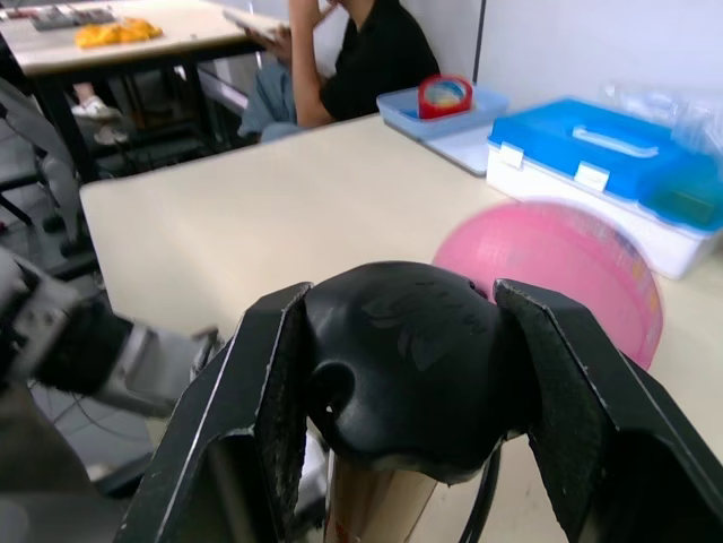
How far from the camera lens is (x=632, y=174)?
0.503m

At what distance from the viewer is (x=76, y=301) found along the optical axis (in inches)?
11.24

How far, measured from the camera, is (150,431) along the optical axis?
0.363 m

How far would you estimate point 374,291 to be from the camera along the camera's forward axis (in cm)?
8.4

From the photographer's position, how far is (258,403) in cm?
6.0

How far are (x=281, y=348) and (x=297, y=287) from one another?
2.2 cm

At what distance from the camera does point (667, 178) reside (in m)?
0.506

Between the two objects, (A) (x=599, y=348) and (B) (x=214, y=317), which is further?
(B) (x=214, y=317)

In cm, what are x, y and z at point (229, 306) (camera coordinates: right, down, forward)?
(-14.7, 3.9, 48.2)

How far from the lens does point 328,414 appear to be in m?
0.074

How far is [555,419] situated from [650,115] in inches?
28.56

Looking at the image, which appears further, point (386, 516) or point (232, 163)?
point (232, 163)

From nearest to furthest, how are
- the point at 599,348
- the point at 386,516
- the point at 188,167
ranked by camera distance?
1. the point at 599,348
2. the point at 386,516
3. the point at 188,167

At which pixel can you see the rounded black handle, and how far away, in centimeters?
[408, 355], 7.3 centimeters

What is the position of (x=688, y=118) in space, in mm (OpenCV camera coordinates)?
(392, -184, 519)

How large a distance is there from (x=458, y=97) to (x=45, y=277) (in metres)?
0.735

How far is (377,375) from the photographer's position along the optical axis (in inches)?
2.84

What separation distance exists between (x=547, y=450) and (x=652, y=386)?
0.022 meters
